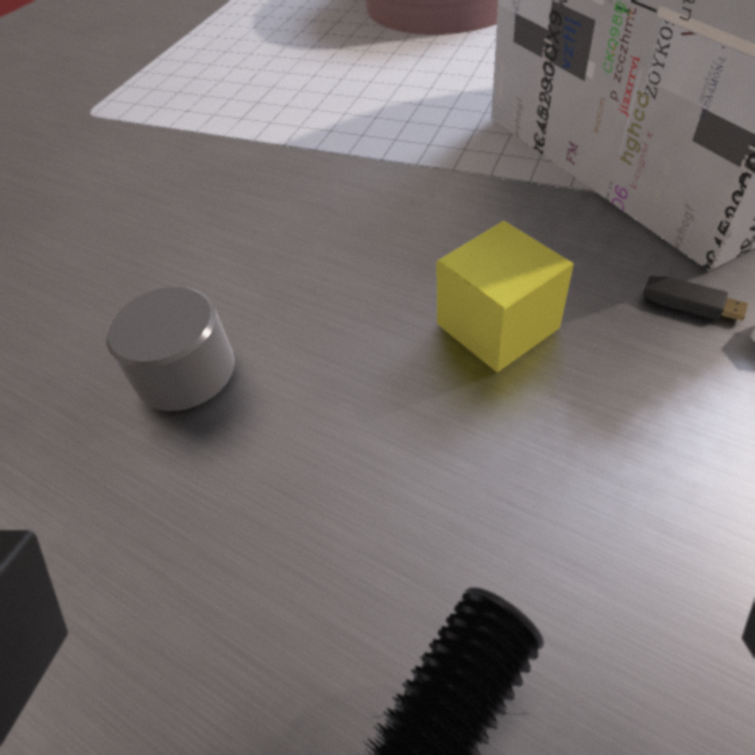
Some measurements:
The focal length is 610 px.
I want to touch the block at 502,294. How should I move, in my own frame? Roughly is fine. 3 cm right; 1 cm up; 11 cm forward
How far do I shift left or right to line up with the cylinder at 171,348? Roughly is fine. 7 cm left
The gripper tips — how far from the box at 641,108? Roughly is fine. approximately 21 cm
